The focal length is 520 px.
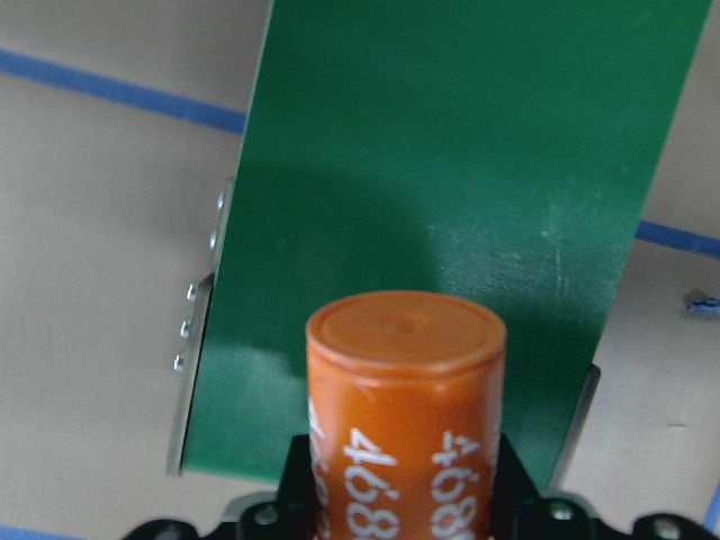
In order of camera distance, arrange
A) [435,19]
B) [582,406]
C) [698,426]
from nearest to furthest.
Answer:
1. [435,19]
2. [582,406]
3. [698,426]

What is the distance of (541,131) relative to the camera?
186mm

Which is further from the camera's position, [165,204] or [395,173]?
[165,204]

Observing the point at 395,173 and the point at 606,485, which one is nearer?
the point at 395,173

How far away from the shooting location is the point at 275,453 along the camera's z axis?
204 millimetres

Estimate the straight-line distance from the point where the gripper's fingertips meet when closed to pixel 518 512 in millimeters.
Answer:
48

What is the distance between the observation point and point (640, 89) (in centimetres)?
18.5

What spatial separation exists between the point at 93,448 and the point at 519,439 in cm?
21.7

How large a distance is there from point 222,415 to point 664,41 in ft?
0.691

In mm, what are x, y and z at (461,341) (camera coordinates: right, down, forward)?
(23, 17, 125)

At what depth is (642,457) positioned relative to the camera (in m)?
0.302

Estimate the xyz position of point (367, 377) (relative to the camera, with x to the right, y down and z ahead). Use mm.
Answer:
(1, 24, 114)

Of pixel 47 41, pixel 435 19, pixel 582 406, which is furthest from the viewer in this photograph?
pixel 47 41

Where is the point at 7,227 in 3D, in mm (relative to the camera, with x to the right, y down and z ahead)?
(-172, -20, 250)

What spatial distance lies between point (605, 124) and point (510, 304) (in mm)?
73

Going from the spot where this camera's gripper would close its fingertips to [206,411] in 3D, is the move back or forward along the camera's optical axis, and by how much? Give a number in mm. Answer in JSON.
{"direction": "forward", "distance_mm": 37}

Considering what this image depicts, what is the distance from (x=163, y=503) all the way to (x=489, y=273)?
0.723 feet

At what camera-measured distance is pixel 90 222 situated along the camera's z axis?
0.252m

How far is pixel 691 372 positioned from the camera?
293 mm

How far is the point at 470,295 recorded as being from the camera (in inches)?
7.72

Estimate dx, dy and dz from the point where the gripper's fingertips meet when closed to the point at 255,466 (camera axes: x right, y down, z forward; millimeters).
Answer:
(-55, 19, 44)

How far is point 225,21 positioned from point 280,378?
0.536 feet

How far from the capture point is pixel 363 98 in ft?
0.587

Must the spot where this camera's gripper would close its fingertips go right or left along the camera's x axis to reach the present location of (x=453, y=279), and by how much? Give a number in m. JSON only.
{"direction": "right", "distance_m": 0.021}

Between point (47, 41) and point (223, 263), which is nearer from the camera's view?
point (223, 263)

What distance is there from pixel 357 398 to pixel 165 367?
0.184 meters

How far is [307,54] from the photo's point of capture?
0.572ft
